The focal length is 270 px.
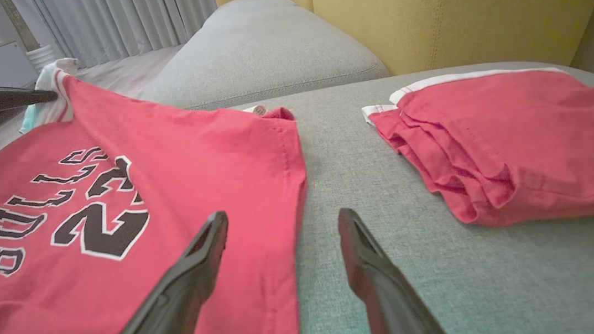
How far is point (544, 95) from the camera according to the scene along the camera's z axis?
0.669 ft

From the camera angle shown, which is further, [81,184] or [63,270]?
[81,184]

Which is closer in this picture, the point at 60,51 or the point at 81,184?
the point at 81,184

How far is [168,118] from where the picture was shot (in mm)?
271

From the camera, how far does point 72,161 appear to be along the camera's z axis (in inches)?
10.09

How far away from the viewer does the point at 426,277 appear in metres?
0.135

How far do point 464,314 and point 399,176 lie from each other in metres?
0.097

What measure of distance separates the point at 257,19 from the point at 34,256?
3.624 feet

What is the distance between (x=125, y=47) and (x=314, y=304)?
3.949m

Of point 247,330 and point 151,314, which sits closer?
point 151,314

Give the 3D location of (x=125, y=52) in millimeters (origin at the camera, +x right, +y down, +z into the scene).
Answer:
(-2022, -1353, 3223)

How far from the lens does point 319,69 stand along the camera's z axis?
0.558 meters

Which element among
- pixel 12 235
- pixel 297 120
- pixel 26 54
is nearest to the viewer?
pixel 12 235

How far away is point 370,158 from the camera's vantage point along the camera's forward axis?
0.711ft

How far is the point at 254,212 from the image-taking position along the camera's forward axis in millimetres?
173

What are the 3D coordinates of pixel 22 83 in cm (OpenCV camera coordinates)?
(-225.5, -70.3, 210.9)

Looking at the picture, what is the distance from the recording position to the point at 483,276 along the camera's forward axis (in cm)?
13.3

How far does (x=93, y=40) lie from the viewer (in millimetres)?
3088

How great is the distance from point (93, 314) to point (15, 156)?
245 mm

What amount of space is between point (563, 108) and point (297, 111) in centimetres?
21.6

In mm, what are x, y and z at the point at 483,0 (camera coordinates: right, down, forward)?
(284, -253, 452)

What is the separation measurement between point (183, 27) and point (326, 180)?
366.7cm

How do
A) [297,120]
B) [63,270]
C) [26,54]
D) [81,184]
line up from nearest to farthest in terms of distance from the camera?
[63,270], [81,184], [297,120], [26,54]
